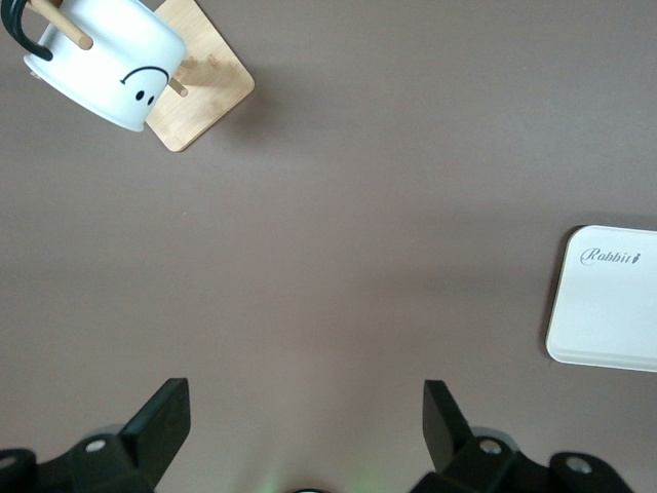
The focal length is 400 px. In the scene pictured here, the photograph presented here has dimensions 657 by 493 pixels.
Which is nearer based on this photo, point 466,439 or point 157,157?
point 466,439

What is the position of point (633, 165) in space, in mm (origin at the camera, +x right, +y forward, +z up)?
(439, 572, 124)

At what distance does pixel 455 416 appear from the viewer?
0.12 metres

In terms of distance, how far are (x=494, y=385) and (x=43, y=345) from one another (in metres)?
0.75

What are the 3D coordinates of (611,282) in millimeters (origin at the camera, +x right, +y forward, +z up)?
(428, 604, -49)

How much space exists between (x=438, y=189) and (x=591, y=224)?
0.774 feet

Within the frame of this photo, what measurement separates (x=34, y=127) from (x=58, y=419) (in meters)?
0.49

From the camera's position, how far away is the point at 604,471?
0.09 m

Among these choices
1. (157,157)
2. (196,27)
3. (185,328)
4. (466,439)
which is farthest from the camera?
(185,328)

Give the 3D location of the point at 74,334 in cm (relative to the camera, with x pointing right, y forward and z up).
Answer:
(-42.7, 65.4, -13.8)

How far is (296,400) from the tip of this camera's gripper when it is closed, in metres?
0.54

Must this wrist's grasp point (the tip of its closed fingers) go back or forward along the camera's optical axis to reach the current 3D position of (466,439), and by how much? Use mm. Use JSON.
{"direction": "back", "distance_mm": 51}

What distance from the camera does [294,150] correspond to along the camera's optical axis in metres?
0.59

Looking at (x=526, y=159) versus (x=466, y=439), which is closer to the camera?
(x=466, y=439)

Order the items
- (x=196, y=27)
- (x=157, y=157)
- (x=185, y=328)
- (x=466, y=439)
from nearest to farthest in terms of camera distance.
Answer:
1. (x=466, y=439)
2. (x=196, y=27)
3. (x=157, y=157)
4. (x=185, y=328)

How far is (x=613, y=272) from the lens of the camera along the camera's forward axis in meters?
0.60

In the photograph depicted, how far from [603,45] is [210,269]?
2.130 feet

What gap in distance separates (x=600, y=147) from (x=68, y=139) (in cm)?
78.5

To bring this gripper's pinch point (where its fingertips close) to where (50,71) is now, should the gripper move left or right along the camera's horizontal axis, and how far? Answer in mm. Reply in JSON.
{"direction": "left", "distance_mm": 201}

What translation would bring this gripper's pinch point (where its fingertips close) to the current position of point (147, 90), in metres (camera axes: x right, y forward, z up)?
(-0.142, 0.162, 0.194)

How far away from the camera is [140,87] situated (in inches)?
12.58

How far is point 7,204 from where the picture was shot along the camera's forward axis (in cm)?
61.7

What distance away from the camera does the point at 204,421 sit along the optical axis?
0.68 meters

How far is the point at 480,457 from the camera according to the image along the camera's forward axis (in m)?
0.10

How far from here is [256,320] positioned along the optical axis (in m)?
0.64

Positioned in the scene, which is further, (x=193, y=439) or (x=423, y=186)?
(x=193, y=439)

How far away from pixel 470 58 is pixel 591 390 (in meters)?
0.55
